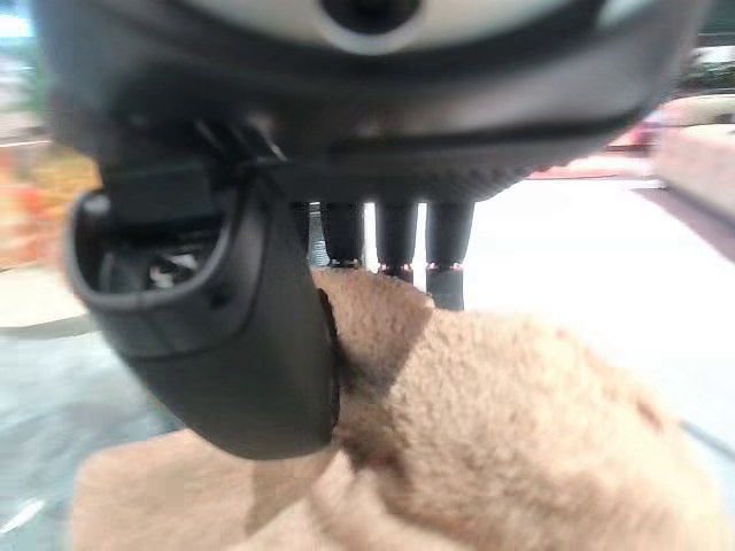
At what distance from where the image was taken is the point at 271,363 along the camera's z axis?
0.208ft

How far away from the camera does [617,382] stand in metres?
0.09

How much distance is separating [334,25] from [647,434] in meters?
0.11

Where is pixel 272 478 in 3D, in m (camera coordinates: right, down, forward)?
(-0.026, 0.054, 0.099)

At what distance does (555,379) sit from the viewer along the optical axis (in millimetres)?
86

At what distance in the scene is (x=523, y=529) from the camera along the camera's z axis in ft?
0.26

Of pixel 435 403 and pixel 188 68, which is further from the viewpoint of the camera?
pixel 435 403

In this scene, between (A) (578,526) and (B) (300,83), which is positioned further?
(A) (578,526)

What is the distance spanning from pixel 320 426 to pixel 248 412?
0.02m

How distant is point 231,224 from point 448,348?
5.9cm

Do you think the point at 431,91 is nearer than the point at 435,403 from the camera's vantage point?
Yes

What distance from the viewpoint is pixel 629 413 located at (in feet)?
0.29

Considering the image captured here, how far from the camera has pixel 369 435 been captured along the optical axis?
0.09 meters

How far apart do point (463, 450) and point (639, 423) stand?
1.78 inches

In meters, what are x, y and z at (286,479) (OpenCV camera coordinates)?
(-0.022, 0.053, 0.096)

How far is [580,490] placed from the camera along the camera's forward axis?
76mm

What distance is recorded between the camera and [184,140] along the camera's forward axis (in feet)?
0.16

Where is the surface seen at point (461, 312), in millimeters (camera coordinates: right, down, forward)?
(25, 7, 92)

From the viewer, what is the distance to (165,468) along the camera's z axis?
0.11 meters

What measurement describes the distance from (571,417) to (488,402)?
0.02 meters
